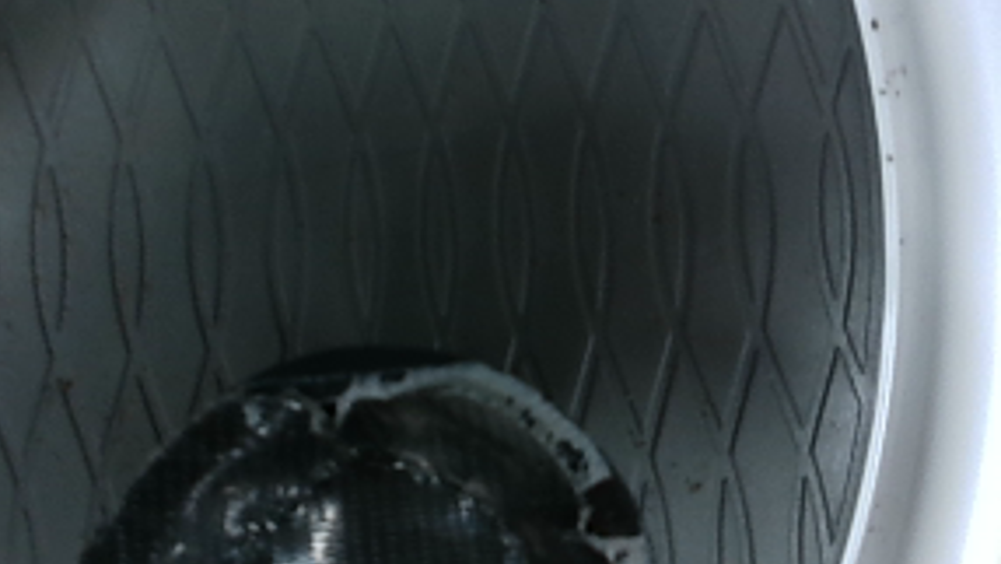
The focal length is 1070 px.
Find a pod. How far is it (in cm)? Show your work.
Pixel: (355, 551)
Edge pixels: (113, 518), (638, 518)
Span in the image = 638 − 113 = 525 px
True span ≈ 4.8 cm
Depth = focal length × true span ÷ span in the image = 1070 × 4.8 ÷ 525 = 9.8 cm
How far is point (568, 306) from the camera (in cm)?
13.7
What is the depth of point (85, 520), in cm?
13.6
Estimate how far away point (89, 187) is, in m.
0.14
